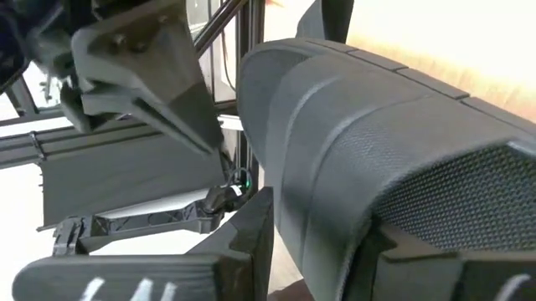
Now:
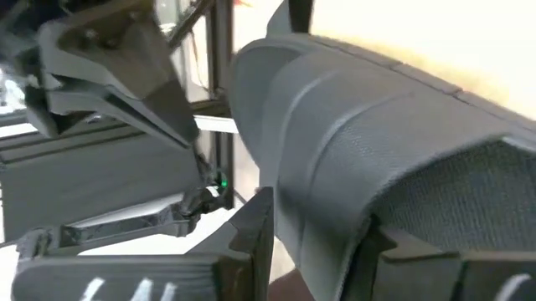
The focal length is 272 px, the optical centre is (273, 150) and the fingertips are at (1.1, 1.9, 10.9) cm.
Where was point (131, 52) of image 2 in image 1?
[158, 55]
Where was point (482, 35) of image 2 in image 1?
out of view
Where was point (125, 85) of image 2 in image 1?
[151, 89]
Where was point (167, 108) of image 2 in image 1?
[191, 112]
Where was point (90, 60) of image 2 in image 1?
[118, 65]
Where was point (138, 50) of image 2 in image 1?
[165, 54]
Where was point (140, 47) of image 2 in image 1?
[167, 50]
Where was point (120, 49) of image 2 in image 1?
[148, 52]
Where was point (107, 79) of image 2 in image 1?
[134, 83]
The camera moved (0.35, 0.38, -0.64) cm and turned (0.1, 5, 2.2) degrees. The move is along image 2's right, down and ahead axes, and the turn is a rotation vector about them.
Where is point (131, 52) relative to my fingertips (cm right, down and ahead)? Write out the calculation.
Same point in image 1: (158, 55)
Lens distortion: small
Without the rotation = (158, 55) rotated by (-0.1, -5, -2.2) degrees = (125, 57)
Parallax in x = 125 − 131 = -6 px, too small to triangulate
Depth by eye ≈ 11.7 cm
Right of the camera = (x − centre x) × depth / focal length = (131 − 273) × 11.7 / 272 = -6.1 cm
Down from the camera = (y − centre y) × depth / focal length = (52 − 150) × 11.7 / 272 = -4.2 cm
From the fingertips = (right, down, depth) − fingertips = (-6.1, -4.2, 11.7) − (1.1, 1.9, 10.9) = (-7.2, -6.1, 0.8) cm
Is that point where the fingertips would close? no
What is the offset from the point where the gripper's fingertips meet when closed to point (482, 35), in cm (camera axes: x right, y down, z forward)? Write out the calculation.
Same point in image 1: out of view, so can't triangulate
Depth by eye ≈ 10.5 cm
Right of the camera = (x − centre x) × depth / focal length = (482 − 273) × 10.5 / 272 = 8.1 cm
Down from the camera = (y − centre y) × depth / focal length = (35 − 150) × 10.5 / 272 = -4.4 cm
From the fingertips = (right, down, depth) − fingertips = (8.1, -4.4, 10.5) − (1.1, 1.9, 10.9) = (7.0, -6.3, -0.4) cm
Is that point where the fingertips would close? no
